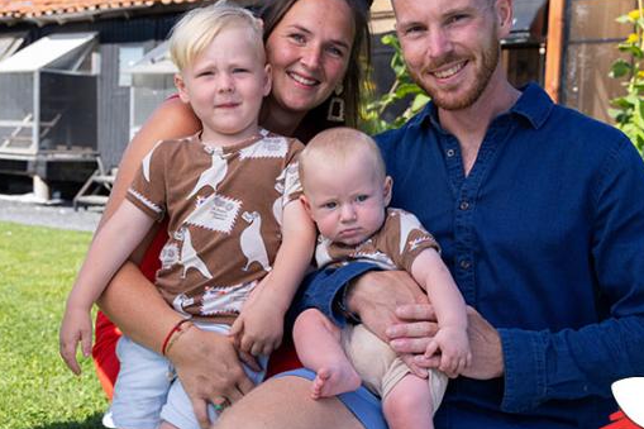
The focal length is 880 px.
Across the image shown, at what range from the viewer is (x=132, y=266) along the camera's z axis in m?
2.35

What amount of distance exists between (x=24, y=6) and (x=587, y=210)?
16.5 m

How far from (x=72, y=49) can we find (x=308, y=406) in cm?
1491

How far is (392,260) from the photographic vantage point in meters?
2.08

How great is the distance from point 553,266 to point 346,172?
21.2 inches

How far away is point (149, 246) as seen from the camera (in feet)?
8.06

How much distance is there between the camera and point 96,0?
15.5 metres

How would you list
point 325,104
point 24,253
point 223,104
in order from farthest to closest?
point 24,253, point 325,104, point 223,104

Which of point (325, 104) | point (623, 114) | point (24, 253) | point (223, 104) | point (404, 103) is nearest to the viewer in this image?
point (223, 104)

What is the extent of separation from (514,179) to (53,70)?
47.9 feet

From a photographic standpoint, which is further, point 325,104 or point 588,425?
point 325,104

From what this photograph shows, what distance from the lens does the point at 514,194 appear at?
210cm

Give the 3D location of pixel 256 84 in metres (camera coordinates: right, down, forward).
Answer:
(-0.18, -0.36, 2.39)

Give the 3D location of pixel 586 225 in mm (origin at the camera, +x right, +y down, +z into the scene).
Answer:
(618, 27, 2054)

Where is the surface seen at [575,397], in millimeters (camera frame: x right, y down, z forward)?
(593, 430, 2054)

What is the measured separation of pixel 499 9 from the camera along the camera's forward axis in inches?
89.7

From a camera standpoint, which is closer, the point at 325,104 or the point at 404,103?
the point at 325,104

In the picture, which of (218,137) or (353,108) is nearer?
(218,137)

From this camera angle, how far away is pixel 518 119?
2201mm

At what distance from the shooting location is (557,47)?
11.0 m

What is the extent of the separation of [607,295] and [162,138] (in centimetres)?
127

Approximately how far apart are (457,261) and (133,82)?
13229mm

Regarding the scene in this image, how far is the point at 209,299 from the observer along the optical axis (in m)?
2.28
